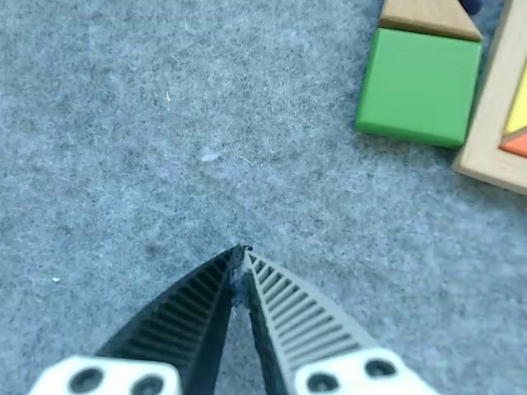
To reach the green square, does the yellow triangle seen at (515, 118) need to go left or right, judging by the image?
Left
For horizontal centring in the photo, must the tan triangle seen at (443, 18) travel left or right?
Left
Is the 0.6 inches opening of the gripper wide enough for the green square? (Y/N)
N
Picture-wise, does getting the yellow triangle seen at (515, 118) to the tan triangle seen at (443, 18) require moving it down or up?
Up
